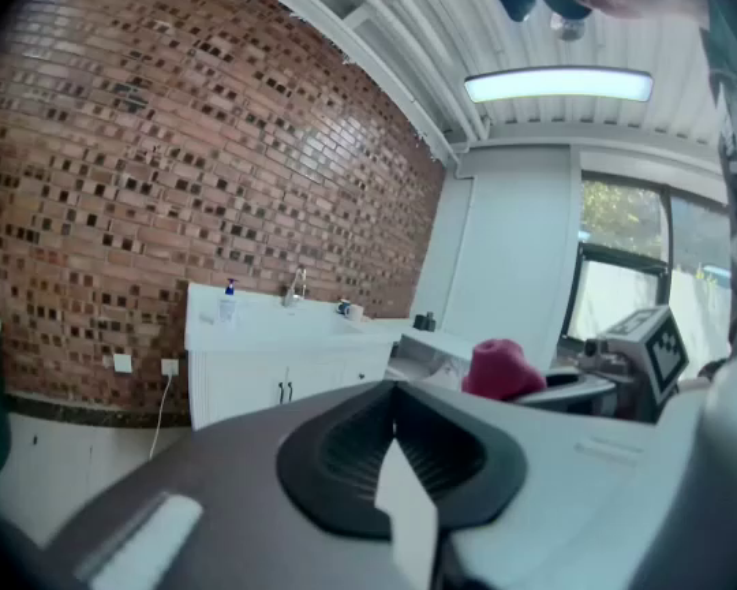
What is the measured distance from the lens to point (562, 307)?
1241 mm

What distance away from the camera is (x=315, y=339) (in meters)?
0.830

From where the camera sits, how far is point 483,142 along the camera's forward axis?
1.641 m

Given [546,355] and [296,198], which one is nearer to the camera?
[296,198]

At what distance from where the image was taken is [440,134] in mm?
1606

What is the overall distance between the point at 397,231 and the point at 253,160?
1.229 m

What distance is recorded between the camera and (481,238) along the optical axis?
5.761 ft

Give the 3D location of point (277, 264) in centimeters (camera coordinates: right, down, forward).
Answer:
(-50.6, -16.7, 110.2)

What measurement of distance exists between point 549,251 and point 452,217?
1.023m

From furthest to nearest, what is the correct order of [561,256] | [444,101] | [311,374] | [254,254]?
1. [444,101]
2. [561,256]
3. [254,254]
4. [311,374]

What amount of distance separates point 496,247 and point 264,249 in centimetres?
184.8

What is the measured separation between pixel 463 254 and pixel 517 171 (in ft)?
3.488

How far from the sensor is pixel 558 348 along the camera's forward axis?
1274 millimetres

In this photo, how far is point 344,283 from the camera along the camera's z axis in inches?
57.73

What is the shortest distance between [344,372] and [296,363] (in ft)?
0.901

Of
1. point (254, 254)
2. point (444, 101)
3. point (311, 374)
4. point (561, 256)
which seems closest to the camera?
point (311, 374)

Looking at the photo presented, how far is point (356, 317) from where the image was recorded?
130.1cm

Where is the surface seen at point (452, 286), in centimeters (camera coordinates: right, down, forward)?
(79.9, -8.1, 185.9)

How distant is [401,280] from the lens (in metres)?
1.936

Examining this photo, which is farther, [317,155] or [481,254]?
[481,254]

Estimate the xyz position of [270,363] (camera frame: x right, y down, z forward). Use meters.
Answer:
(-0.364, 0.257, 0.722)

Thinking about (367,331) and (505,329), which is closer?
(367,331)

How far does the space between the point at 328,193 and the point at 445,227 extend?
1.365 metres
